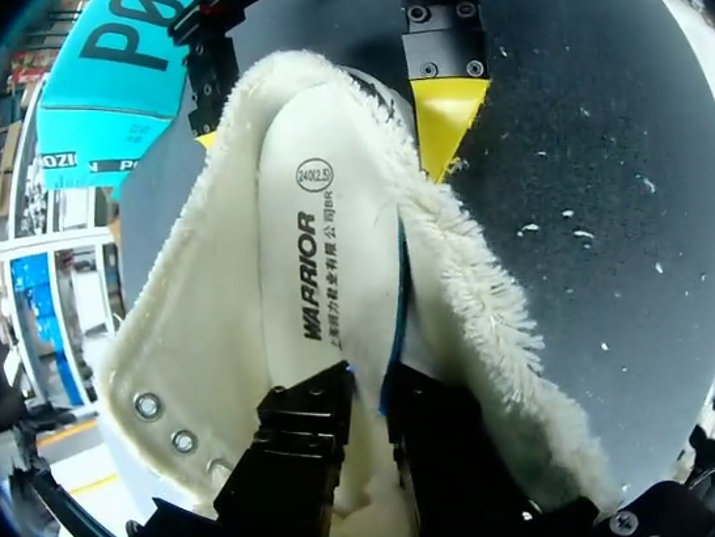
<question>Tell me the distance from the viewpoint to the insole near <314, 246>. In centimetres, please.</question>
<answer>10.0 cm</answer>
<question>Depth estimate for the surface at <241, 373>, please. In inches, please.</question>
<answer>4.0 in</answer>
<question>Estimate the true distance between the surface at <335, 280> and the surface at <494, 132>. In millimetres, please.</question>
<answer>79 mm</answer>
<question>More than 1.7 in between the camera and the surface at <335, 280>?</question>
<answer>yes</answer>
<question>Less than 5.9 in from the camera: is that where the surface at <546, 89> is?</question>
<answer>yes</answer>
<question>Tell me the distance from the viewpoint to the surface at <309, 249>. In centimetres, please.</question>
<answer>10.1 cm</answer>
